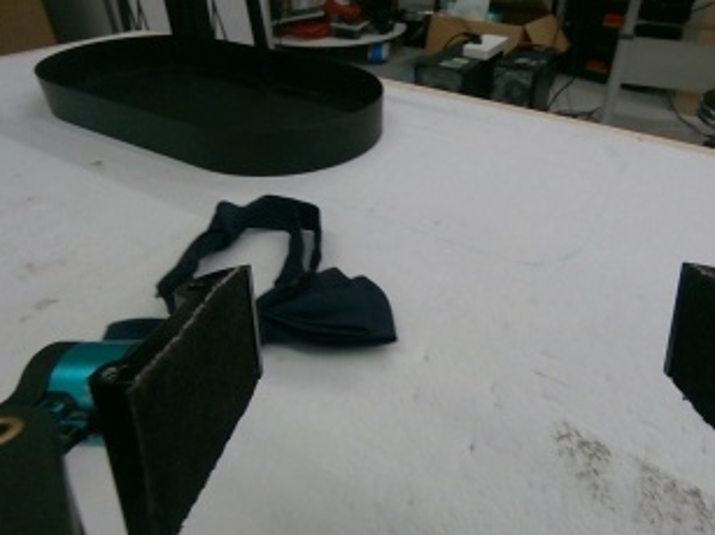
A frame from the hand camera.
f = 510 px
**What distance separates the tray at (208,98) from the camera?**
Approximately 0.441 m

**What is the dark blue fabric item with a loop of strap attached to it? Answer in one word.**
Bowtie

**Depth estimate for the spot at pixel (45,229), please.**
Approximately 0.283 m

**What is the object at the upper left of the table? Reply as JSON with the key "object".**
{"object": "black oval tray"}

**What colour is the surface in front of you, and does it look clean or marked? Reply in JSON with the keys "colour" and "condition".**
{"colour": "white", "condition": "marked"}

